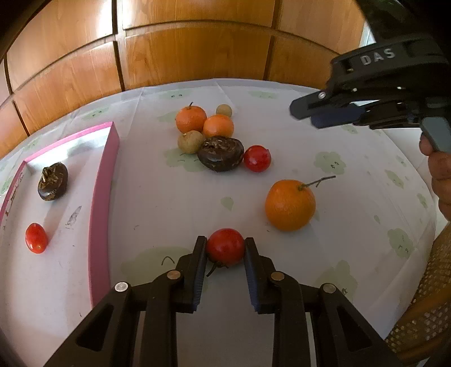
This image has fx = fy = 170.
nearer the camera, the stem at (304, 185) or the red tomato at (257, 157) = The stem.
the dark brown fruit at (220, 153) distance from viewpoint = 0.157 metres.
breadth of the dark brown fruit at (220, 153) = 0.043 metres.
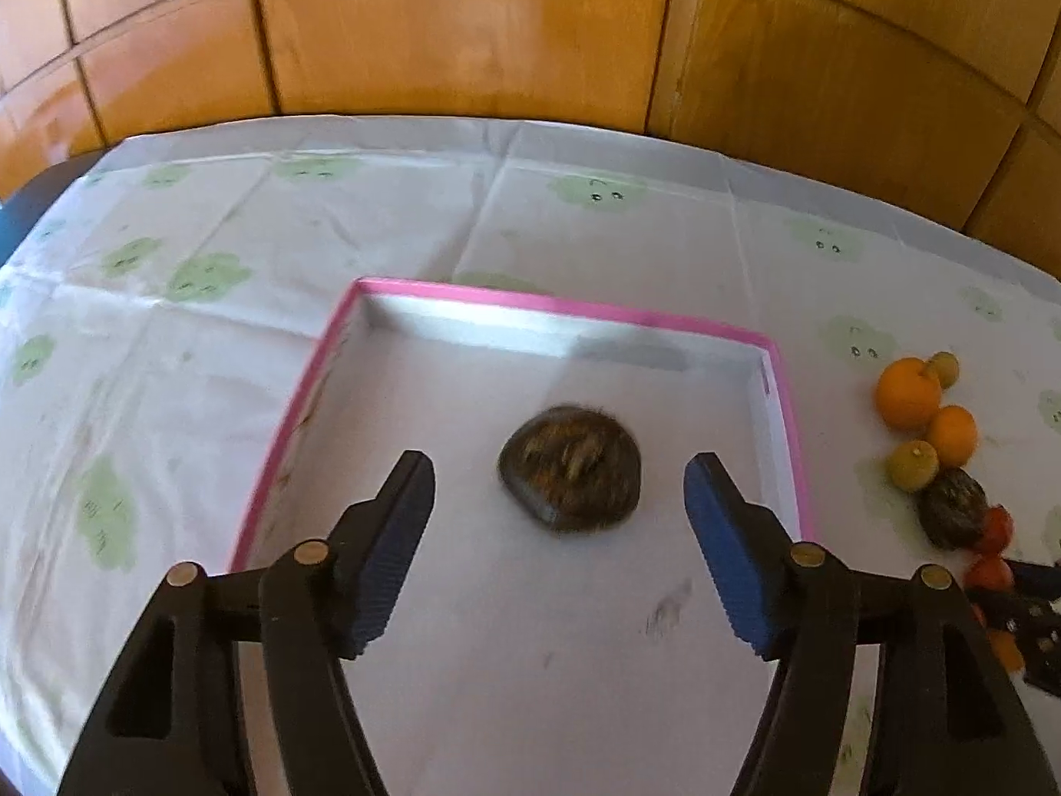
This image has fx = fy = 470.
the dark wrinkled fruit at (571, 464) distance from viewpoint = 0.150 metres.
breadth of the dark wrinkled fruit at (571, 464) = 0.048 metres.
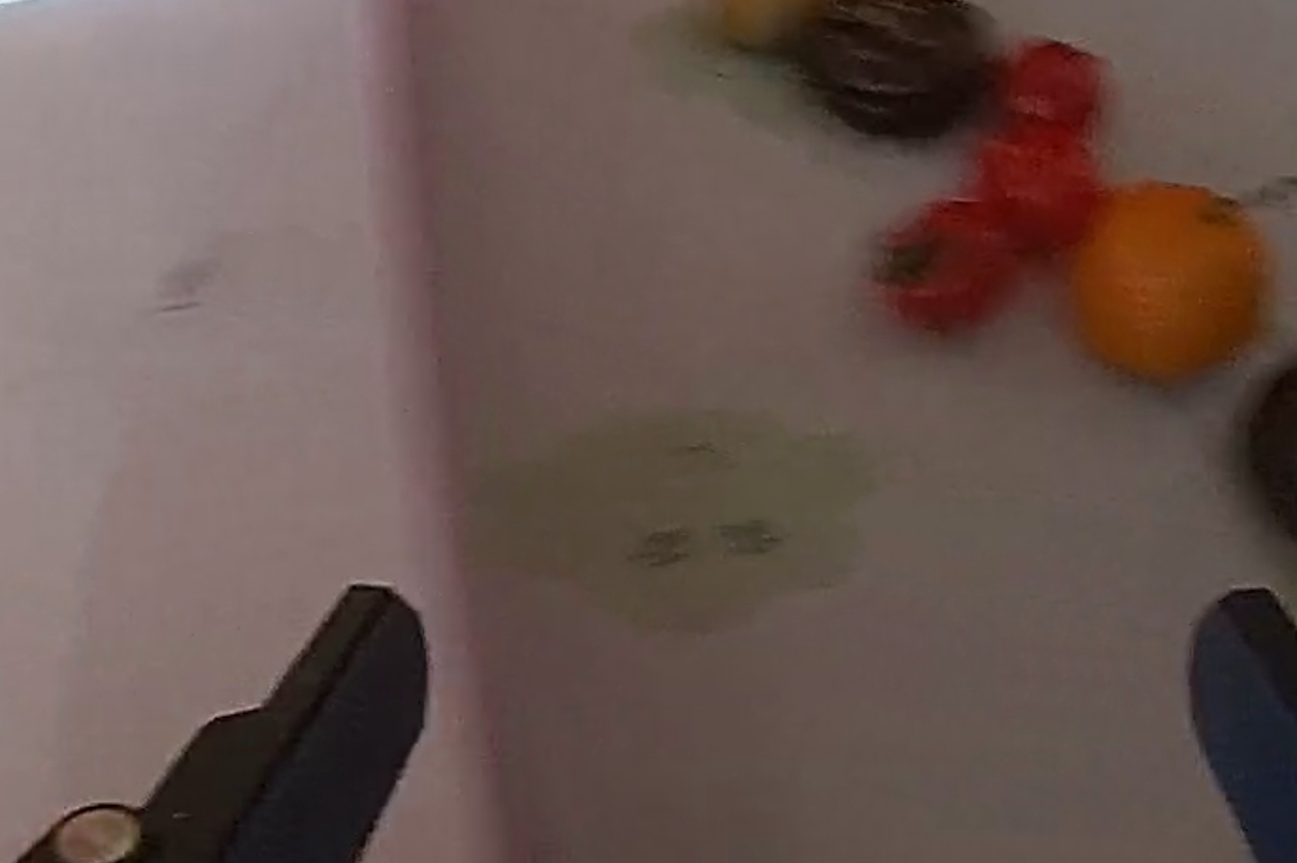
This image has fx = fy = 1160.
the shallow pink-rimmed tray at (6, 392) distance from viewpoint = 0.185 metres.
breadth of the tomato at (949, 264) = 0.027 metres.
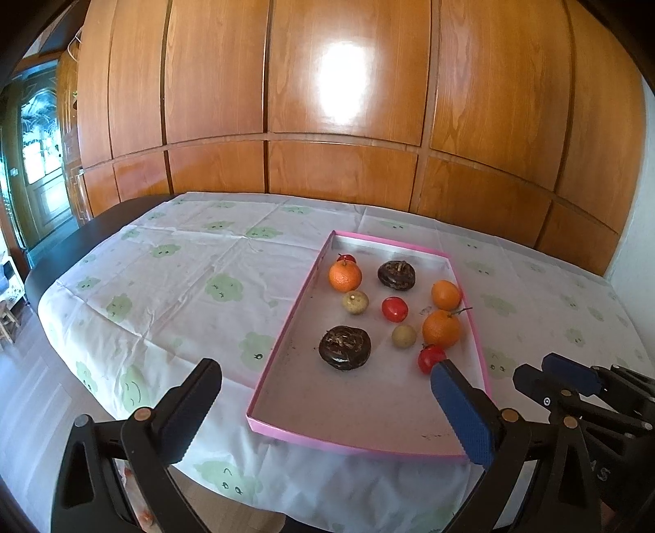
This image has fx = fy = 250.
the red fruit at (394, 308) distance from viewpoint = 0.258 metres.
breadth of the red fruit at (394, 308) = 0.030 metres.
